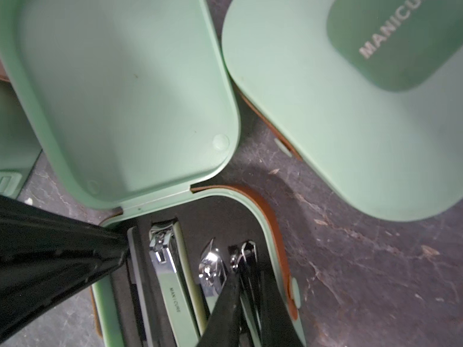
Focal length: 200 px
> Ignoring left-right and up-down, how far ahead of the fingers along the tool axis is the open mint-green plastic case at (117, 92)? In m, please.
Approx. 0.043 metres
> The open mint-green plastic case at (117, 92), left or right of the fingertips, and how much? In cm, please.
Left by 6.8 centimetres
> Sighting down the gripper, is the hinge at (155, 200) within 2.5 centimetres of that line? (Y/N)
N
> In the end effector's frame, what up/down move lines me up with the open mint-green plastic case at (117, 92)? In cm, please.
Up by 7.7 centimetres
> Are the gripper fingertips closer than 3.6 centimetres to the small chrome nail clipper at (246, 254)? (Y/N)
Y
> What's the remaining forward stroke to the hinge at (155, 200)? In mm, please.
Approx. 27 millimetres
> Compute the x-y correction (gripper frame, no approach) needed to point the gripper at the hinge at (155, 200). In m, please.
Left by 0.052 metres, up by 0.028 metres
